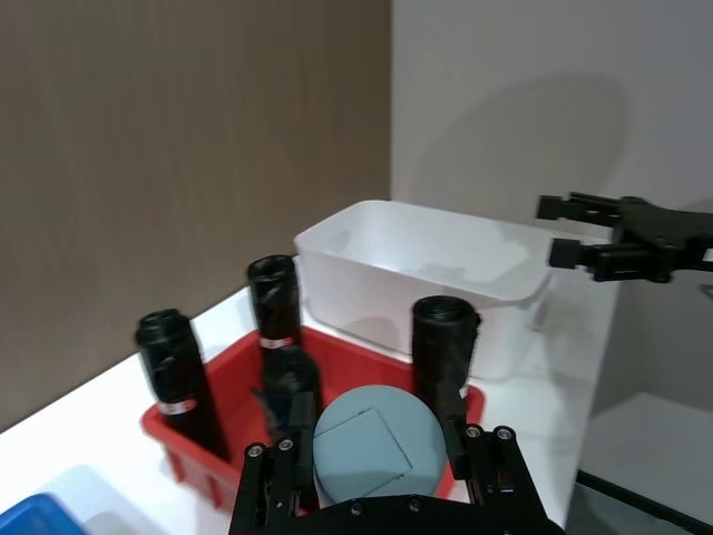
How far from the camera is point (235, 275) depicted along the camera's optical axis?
2.190 ft

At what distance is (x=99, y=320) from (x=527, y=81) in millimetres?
763

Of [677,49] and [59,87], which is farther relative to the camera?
[677,49]

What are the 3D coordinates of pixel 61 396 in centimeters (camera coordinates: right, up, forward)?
(-33.0, -14.9, 48.3)

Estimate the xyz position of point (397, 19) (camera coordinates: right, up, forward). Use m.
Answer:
(0.076, 0.477, 0.858)

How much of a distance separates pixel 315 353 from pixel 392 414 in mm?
299

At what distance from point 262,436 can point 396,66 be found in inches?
29.88

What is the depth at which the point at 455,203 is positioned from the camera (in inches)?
36.82

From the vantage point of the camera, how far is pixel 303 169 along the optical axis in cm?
74.5

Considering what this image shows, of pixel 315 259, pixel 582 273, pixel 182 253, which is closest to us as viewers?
pixel 315 259

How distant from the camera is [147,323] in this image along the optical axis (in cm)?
31.6

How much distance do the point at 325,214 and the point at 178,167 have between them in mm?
329

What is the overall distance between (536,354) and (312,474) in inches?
16.74

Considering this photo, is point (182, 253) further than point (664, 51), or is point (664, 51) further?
point (664, 51)

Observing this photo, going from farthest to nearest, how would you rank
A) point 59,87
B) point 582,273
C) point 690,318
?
point 690,318
point 582,273
point 59,87

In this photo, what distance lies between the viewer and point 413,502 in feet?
0.439

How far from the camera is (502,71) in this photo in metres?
0.790

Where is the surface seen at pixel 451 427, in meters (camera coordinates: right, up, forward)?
(0.034, -0.061, 0.162)

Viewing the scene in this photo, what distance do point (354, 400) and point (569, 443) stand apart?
1.055 ft

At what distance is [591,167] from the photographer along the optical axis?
774 mm

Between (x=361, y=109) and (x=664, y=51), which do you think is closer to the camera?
(x=664, y=51)

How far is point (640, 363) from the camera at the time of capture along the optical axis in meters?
0.885

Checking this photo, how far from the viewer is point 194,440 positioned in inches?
13.93
